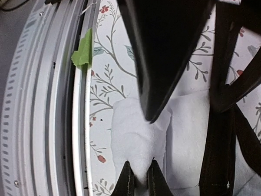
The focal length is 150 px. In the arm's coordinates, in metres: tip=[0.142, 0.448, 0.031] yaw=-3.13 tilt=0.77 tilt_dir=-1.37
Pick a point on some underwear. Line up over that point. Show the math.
Underwear: pixel (130, 135)
Going straight down, the gripper lands at: (141, 166)
Gap right in the picture: about -0.005 m
Gap up in the picture: about 0.022 m
Picture right, in the arm's axes = (cos(yaw), sin(yaw)) = (cos(-3.13), sin(-3.13)) = (-1.000, -0.012)
Picture up, in the arm's axes = (-sin(yaw), cos(yaw)) = (0.012, -1.000)
Move = gap right * picture right + gap up * picture up = -0.005 * (-1.000, -0.012) + 0.022 * (0.012, -1.000) = (0.005, -0.022) m
New position = tip + move = (0.142, 0.448) + (0.005, -0.022) = (0.147, 0.426) m
Distance to move = sqrt(0.005^2 + (-0.022)^2) = 0.023 m
Lined up before the move (within 0.02 m)? 0.023 >= 0.02, so no
